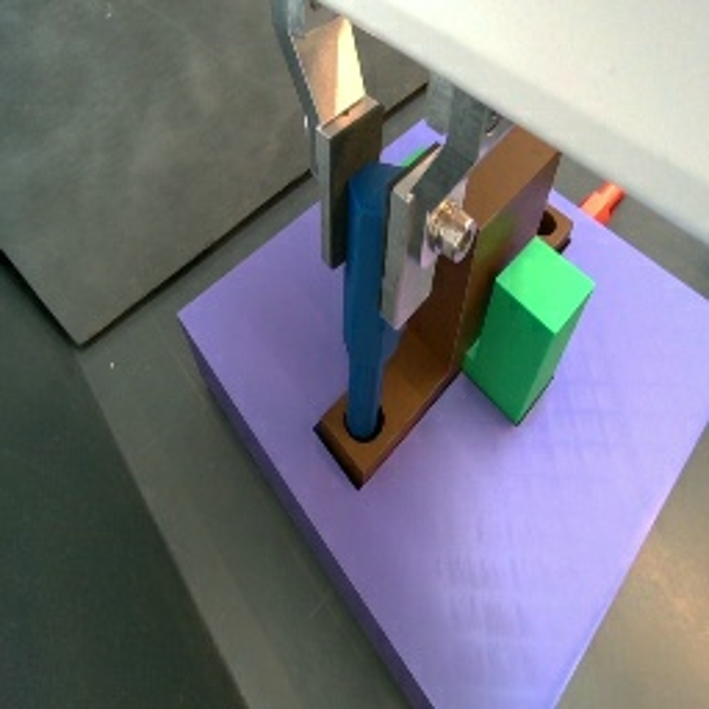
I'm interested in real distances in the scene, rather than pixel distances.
| the point at (114, 162)–the point at (616, 679) distance | 0.387 m |
| the point at (499, 450)–the point at (228, 602) distance | 0.154 m |
| the point at (652, 214)–the point at (87, 87) distance | 0.442 m |
| the point at (87, 87) range from camera | 0.299 m |
| deeper of the point at (225, 585) and the point at (114, 162) | the point at (114, 162) |
| range to the point at (228, 602) | 0.232 m |
| the point at (652, 214) distance from lens | 0.357 m |
